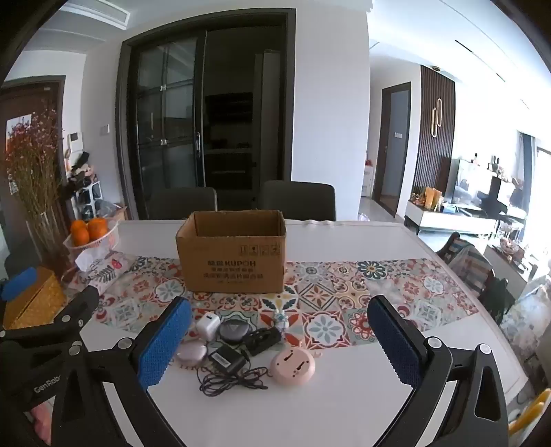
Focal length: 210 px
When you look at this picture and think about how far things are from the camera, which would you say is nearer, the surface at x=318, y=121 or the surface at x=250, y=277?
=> surface at x=250, y=277
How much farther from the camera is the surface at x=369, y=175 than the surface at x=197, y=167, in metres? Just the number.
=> 1.94
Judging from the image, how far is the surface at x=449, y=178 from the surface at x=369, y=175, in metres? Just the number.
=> 1.56
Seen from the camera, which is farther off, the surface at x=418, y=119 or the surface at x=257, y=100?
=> surface at x=418, y=119
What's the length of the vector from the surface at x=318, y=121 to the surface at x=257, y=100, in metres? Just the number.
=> 0.57
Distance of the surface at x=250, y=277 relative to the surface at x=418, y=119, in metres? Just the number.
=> 2.96
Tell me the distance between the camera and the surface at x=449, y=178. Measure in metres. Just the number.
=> 2.28
